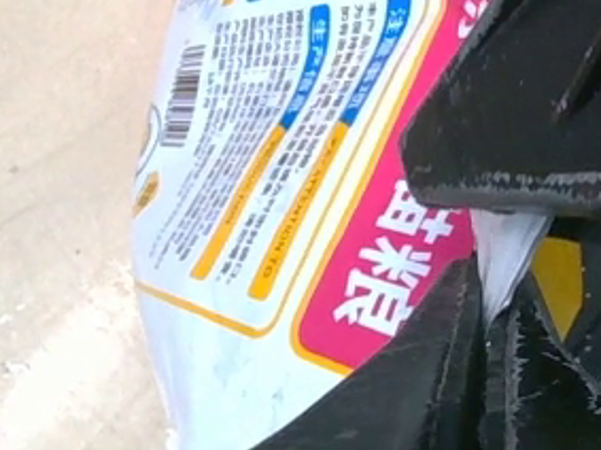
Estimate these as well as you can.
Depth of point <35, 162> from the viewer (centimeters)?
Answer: 41.9 cm
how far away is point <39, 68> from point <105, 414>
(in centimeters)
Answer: 14.7 cm
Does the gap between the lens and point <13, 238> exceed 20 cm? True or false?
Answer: True
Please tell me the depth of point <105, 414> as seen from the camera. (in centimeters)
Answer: 41.9 cm
